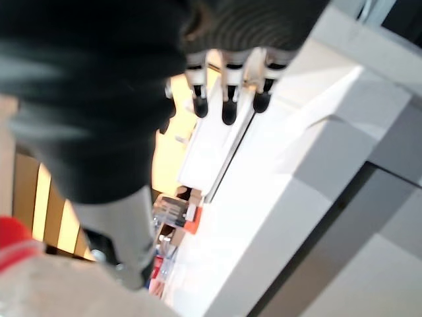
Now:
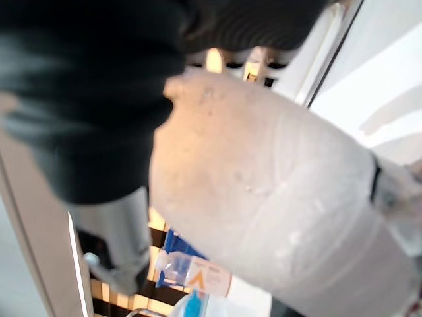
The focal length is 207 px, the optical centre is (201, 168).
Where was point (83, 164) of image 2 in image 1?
on the gripper
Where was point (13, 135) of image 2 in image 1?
on the gripper
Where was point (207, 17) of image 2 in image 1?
on the gripper
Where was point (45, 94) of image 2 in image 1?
on the gripper
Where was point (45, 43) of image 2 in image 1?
on the gripper
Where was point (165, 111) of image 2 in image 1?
on the gripper
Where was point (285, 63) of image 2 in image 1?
on the gripper
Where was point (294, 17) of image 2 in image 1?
on the gripper
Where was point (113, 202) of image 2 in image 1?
on the gripper
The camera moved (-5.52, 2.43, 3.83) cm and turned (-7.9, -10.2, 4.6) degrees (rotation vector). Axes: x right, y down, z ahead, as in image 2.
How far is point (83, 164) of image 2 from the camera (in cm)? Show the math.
In image 1: it moves with the camera, so can't triangulate
Depth by eye: about 5.8 cm
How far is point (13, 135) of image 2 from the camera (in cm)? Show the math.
In image 1: it moves with the camera, so can't triangulate
Depth by eye: about 5.4 cm
